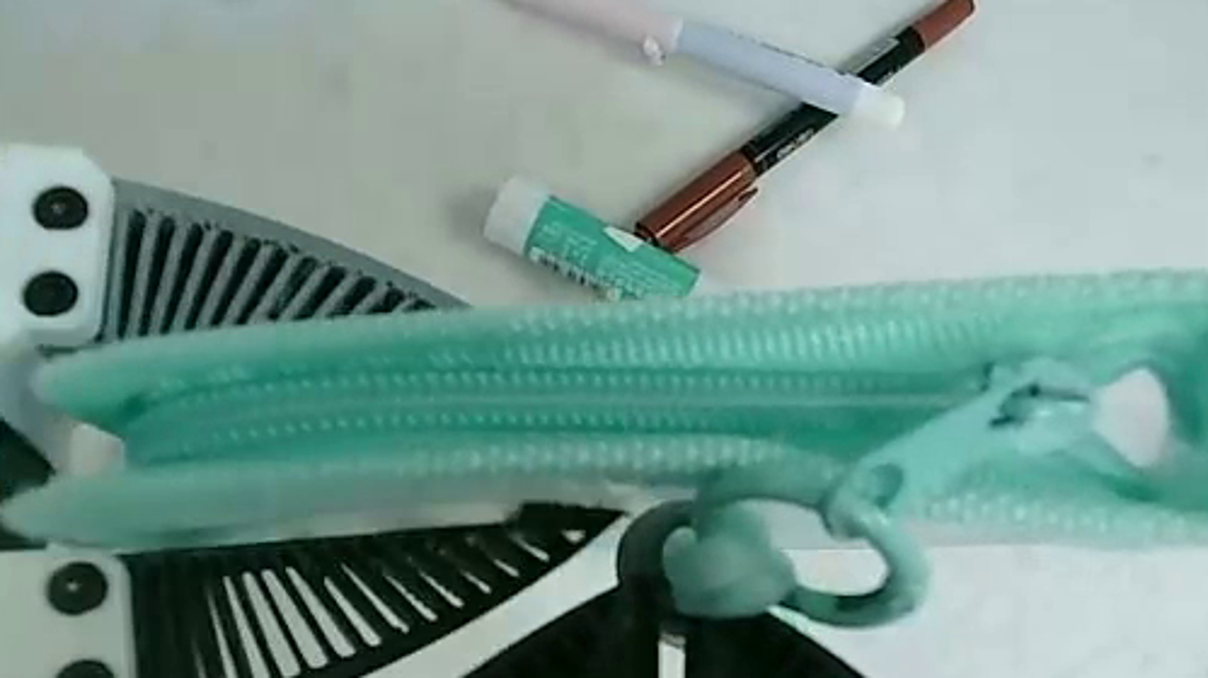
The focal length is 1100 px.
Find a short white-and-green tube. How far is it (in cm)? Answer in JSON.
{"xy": [587, 245], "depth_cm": 30.6}
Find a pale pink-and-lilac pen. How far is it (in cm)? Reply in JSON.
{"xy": [666, 37], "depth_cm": 32.8}
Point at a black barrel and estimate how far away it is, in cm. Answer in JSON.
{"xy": [812, 124], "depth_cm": 33.7}
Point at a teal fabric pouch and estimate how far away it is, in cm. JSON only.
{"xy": [633, 417], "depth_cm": 13.0}
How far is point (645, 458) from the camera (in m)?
0.13
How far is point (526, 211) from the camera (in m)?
0.30
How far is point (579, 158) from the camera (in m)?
0.33
